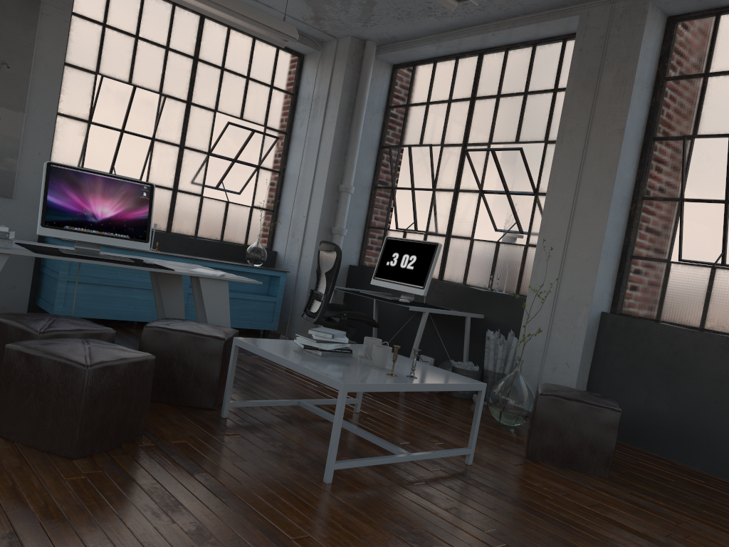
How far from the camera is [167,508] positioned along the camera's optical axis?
2229 mm

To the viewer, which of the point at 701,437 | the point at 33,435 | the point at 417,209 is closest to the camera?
the point at 33,435

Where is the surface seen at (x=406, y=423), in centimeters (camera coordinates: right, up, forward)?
(27, -85, 403)

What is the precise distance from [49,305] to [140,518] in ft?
12.4

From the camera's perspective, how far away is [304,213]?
692cm

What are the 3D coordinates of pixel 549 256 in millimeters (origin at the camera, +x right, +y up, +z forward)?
(1315, 249, 4493)

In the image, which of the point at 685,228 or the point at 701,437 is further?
the point at 685,228

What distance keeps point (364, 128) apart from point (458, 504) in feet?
16.3

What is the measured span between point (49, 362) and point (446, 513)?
173 centimetres

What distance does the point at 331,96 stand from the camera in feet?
22.2

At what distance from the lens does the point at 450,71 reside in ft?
21.0

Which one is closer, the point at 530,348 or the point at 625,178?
the point at 625,178

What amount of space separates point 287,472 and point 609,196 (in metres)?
3.20

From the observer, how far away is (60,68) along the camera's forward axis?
537 centimetres

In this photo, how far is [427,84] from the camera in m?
6.63

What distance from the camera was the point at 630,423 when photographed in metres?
4.51

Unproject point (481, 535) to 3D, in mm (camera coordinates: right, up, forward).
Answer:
(457, -955, 2462)

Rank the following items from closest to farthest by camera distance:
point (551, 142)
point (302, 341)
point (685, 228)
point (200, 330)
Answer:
point (302, 341) < point (200, 330) < point (685, 228) < point (551, 142)

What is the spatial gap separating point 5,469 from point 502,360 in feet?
12.4

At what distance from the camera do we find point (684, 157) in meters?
4.46

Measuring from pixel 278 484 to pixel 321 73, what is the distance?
17.6 ft

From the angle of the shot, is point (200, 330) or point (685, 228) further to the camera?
point (685, 228)

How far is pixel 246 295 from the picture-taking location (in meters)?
6.39
